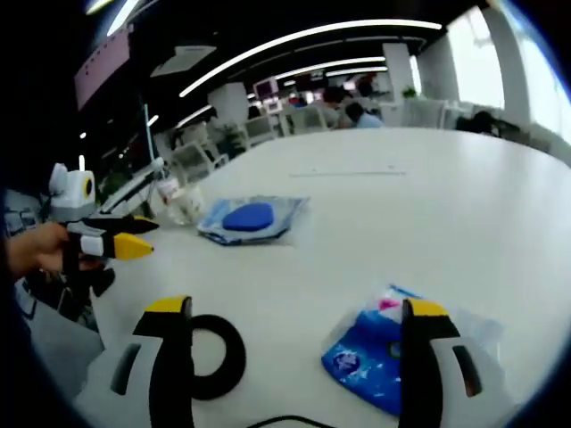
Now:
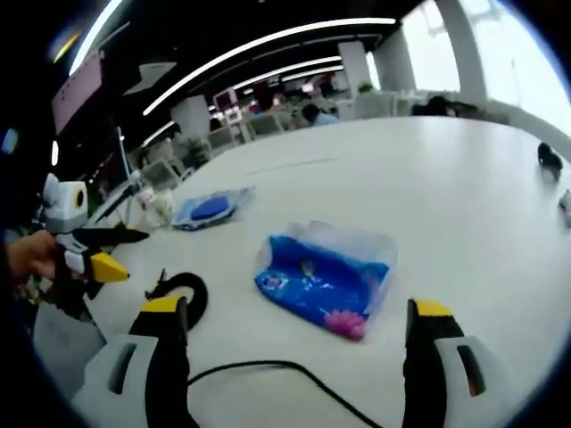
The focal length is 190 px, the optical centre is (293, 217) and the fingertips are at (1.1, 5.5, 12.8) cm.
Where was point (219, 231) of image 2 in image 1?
[262, 253]
